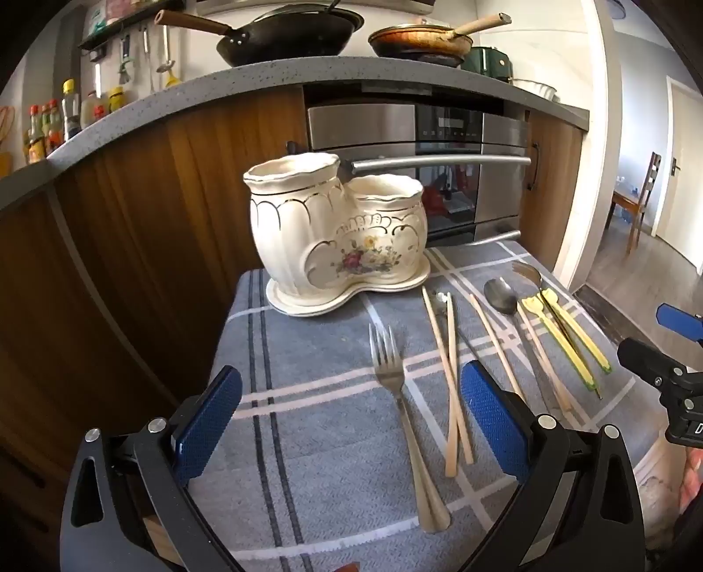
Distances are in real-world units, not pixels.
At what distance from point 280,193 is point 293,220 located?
0.02 m

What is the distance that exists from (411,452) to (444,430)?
1.22 inches

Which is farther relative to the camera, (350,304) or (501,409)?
(350,304)

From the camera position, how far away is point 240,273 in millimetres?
460

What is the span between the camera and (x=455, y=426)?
0.17 m

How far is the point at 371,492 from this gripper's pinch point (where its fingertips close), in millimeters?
99

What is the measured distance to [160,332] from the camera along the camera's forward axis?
17.60 inches

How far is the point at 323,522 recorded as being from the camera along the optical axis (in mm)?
124

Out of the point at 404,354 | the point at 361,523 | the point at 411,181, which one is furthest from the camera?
the point at 411,181

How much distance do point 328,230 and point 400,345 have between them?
0.12 meters

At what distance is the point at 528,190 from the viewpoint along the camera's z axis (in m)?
0.64

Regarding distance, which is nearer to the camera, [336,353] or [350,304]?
[336,353]

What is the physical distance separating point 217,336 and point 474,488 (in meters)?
0.53

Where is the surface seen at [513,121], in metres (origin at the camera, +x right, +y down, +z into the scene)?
(0.403, -0.421, 0.489)

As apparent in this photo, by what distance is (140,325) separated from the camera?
16.51 inches

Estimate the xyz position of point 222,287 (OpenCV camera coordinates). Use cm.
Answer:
(-23.9, -0.6, 46.0)

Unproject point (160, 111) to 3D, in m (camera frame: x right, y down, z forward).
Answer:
(-0.264, -0.246, 0.239)

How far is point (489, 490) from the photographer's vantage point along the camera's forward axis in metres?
0.13

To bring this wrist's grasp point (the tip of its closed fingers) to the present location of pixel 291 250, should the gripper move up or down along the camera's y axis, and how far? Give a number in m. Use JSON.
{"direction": "up", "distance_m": 0.068}

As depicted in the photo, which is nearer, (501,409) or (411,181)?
(501,409)

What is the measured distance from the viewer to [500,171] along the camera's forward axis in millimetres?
559

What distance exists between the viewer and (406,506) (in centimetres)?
13.0

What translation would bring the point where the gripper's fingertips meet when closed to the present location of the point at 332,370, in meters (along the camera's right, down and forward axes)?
(-0.016, 0.034, 0.096)

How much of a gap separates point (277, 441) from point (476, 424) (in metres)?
0.15

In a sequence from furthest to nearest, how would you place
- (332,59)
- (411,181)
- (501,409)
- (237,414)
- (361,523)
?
1. (332,59)
2. (411,181)
3. (237,414)
4. (361,523)
5. (501,409)

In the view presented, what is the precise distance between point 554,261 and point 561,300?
941 millimetres

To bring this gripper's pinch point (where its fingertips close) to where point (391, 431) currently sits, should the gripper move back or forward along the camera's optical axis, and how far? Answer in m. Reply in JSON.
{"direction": "forward", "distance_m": 0.047}
